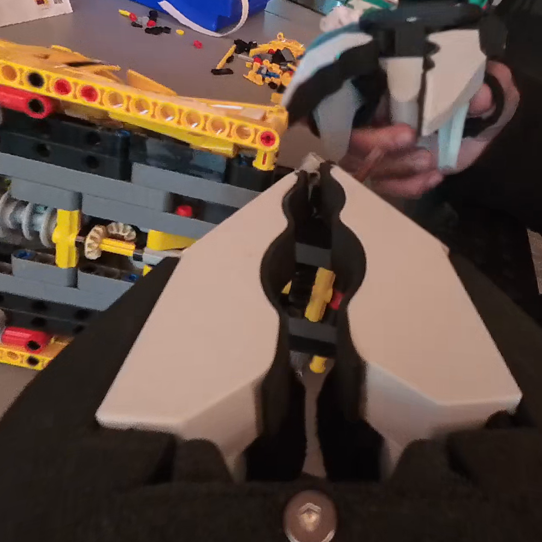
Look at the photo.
Query: Give me the range from the camera to the yellow brick-built car @ (34, 177). I need it in cm. Reply in plain English.
Result: The camera is 15.3cm from the yellow brick-built car @ (34, 177).
Query: Out of the spot at (71, 130) and the spot at (5, 447), which one is the farther away? Reply in plain English.
Result: The spot at (71, 130) is the more distant one.
Query: Tell me the distance from the viewpoint to the small dark brick assembly @ (310, 290). I need it in cm. Reply in plain English.
Result: 16.4cm, roughly.
